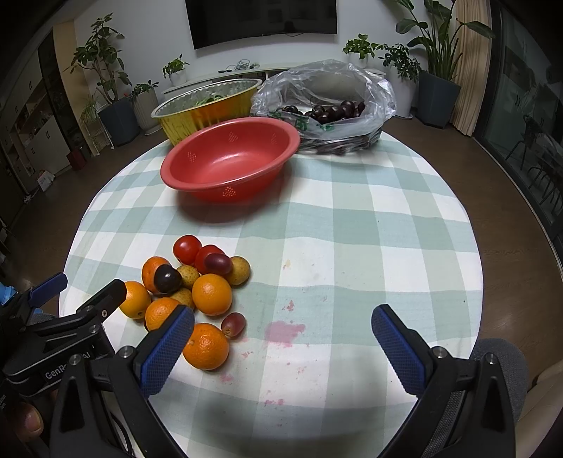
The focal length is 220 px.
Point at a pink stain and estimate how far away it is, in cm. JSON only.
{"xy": [282, 333], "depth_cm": 17.3}
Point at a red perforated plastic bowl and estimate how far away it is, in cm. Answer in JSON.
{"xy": [231, 159], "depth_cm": 33.5}
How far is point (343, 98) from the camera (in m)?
0.353
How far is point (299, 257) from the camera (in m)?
0.215
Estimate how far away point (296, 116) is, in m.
0.288
